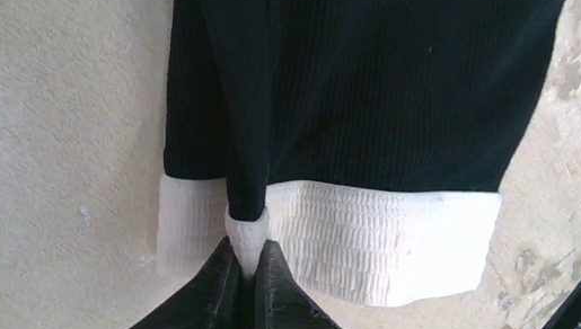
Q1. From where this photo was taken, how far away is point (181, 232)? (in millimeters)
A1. 153 millimeters

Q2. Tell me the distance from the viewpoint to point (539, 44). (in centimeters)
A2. 17.5 centimeters

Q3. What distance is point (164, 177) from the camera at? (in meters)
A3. 0.149 meters

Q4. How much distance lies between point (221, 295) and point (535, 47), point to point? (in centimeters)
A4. 14.4 centimeters

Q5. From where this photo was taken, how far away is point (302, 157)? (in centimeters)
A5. 14.9 centimeters

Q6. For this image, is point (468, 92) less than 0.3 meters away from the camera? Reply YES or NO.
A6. YES

